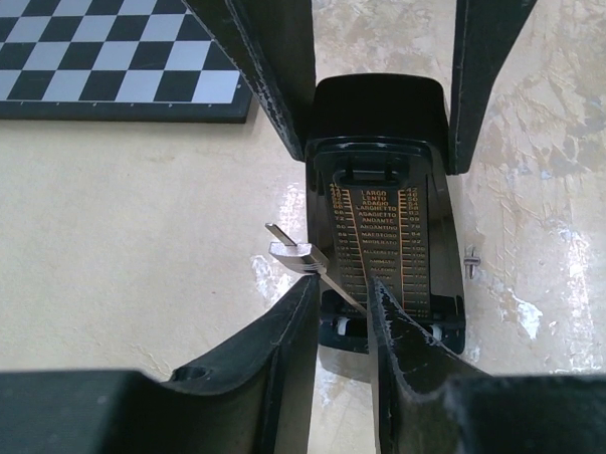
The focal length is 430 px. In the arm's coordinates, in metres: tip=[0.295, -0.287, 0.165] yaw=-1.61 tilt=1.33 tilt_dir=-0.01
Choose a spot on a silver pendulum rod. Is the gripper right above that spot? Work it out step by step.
Silver pendulum rod: at (343, 291)
Going straight down, the gripper lands at: (381, 360)
Offset right in the picture ~ -0.007 m
Offset up in the picture ~ 0.013 m
Picture right, in the arm's axes = (cos(yaw), sin(yaw)) = (cos(-1.61), sin(-1.61)) = (-0.039, -0.999)
Picture up, in the arm's axes = (-sin(yaw), cos(yaw)) = (0.999, -0.039)
Move = offset right * picture right + offset up * picture up = -0.007 * (-0.039, -0.999) + 0.013 * (0.999, -0.039) = (0.013, 0.006) m
Goal = tip + move = (0.295, -0.287) + (0.013, 0.006) = (0.308, -0.281) m
Distance to move = sqrt(0.013**2 + 0.006**2) = 0.014 m
Lined up (within 0.02 m)? 0.014 < 0.02, so yes
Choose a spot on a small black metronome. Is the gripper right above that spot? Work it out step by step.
Small black metronome: at (379, 217)
Going straight down, the gripper lands at: (381, 360)
Offset right in the picture ~ 0.014 m
Offset up in the picture ~ 0.020 m
Picture right, in the arm's axes = (cos(yaw), sin(yaw)) = (cos(-1.61), sin(-1.61)) = (-0.039, -0.999)
Picture up, in the arm's axes = (-sin(yaw), cos(yaw)) = (0.999, -0.039)
Move = offset right * picture right + offset up * picture up = 0.014 * (-0.039, -0.999) + 0.020 * (0.999, -0.039) = (0.019, -0.015) m
Goal = tip + move = (0.295, -0.287) + (0.019, -0.015) = (0.314, -0.302) m
Distance to move = sqrt(0.019**2 + (-0.015)**2) = 0.024 m
Lined up (within 0.02 m)? 0.024 >= 0.02, so no
